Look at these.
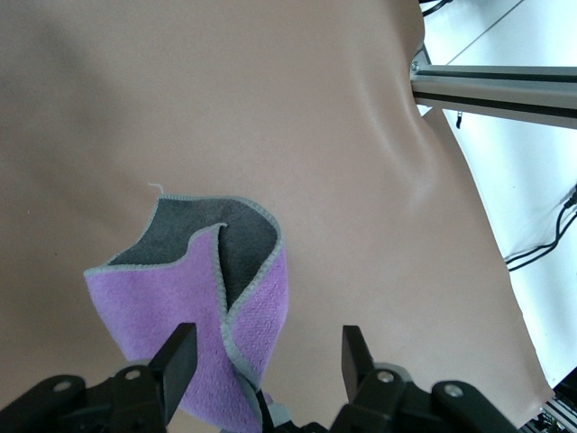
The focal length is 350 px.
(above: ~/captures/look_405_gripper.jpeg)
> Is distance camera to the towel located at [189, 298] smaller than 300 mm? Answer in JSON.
{"answer": true}
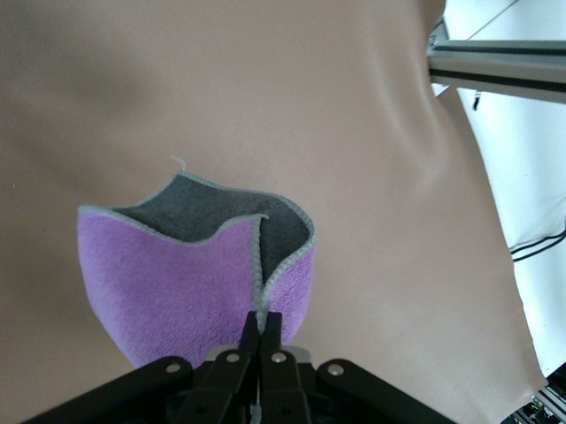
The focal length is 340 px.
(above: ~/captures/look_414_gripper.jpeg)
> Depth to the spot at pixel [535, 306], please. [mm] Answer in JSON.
{"answer_mm": 844}
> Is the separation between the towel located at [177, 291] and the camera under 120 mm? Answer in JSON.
{"answer": false}
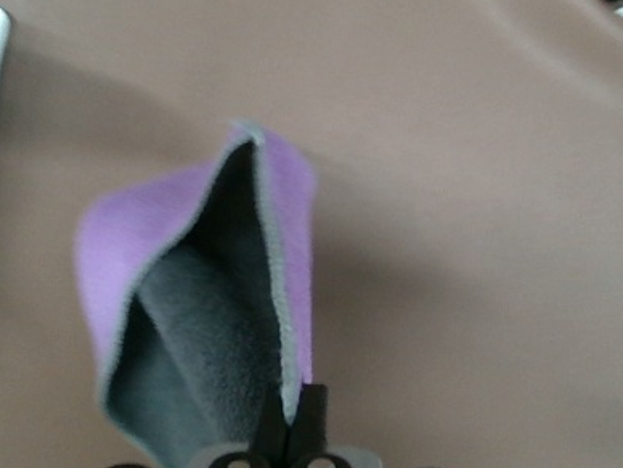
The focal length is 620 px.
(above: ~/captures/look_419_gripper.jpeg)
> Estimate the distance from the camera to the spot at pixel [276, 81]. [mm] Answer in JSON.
{"answer_mm": 475}
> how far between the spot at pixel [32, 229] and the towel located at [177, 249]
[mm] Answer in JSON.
{"answer_mm": 283}
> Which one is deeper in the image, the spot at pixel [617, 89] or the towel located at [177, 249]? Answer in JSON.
{"answer": "spot at pixel [617, 89]"}
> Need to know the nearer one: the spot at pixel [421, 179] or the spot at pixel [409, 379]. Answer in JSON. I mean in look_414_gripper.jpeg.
{"answer": "spot at pixel [421, 179]"}
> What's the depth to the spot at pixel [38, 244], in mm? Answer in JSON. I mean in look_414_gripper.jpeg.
{"answer_mm": 360}
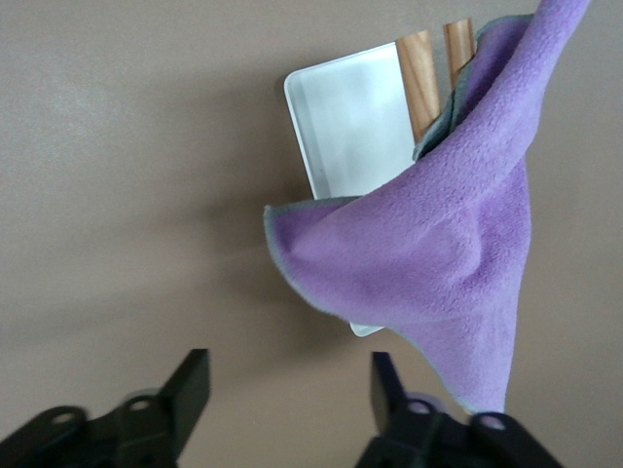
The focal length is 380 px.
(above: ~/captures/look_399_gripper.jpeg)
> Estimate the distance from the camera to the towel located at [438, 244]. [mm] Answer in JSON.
{"answer_mm": 195}
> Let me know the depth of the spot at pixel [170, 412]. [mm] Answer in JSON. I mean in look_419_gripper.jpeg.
{"answer_mm": 204}
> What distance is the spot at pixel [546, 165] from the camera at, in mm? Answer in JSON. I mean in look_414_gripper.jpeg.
{"answer_mm": 626}
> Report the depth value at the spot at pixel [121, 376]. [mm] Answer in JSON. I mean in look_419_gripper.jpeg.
{"answer_mm": 212}
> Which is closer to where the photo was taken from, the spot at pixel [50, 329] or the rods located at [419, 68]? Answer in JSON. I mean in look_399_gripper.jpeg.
{"answer": "rods located at [419, 68]"}
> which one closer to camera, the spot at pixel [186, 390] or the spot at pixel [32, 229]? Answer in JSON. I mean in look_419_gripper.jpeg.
{"answer": "spot at pixel [186, 390]"}
